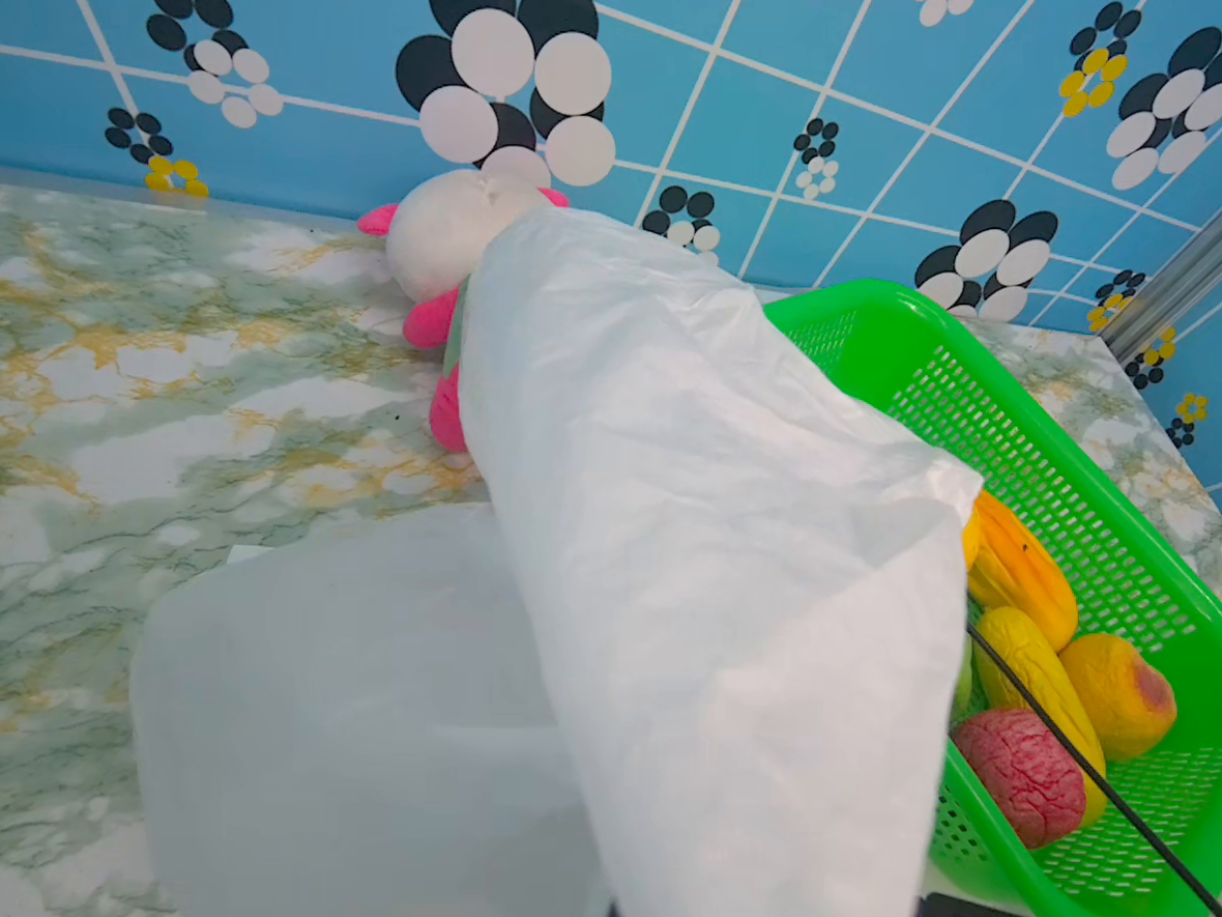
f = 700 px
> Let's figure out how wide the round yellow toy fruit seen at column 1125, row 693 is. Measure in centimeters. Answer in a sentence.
That'd be about 5.1 cm.
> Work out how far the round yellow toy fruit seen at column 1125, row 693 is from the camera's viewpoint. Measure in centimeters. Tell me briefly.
42.7 cm.
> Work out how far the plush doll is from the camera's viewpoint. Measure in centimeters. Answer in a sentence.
It's 44.5 cm away.
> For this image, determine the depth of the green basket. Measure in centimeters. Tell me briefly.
About 53.2 cm.
